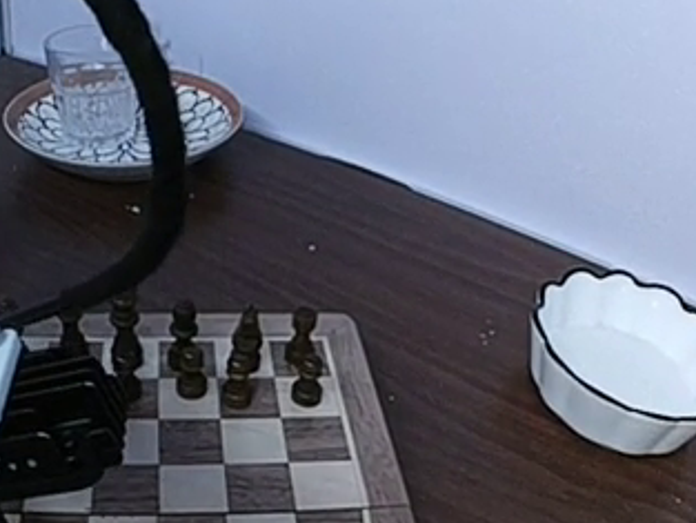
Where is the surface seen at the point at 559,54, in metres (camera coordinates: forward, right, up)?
(0.568, 0.169, 0.162)

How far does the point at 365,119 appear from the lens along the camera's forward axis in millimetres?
672

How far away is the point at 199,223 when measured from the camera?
1.819 feet

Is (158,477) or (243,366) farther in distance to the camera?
(243,366)

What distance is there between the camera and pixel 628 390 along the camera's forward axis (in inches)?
18.15

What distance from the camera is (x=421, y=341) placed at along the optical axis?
18.86 inches

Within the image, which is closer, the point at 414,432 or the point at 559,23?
the point at 414,432

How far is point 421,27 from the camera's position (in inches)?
24.06

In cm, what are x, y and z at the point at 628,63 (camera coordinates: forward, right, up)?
(54.6, 21.9, 15.2)

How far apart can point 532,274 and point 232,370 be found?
285 millimetres

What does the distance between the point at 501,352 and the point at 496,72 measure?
24.2 centimetres

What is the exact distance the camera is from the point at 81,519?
0.300 metres

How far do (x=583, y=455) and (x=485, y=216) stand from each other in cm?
25.8

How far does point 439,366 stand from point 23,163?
1.273 feet

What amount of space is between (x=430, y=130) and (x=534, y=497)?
35.6 centimetres

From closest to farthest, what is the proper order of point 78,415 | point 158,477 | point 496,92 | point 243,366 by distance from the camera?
point 78,415, point 158,477, point 243,366, point 496,92

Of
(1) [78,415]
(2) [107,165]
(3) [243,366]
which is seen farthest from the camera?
(2) [107,165]

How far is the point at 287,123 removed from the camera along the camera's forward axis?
0.711 metres

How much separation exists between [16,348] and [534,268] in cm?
46.2

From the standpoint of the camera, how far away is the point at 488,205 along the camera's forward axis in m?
0.653

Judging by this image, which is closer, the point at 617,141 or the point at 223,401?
the point at 223,401

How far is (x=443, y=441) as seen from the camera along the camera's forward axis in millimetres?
410

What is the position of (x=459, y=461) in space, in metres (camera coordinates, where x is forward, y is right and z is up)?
(0.399, 0.062, -0.108)
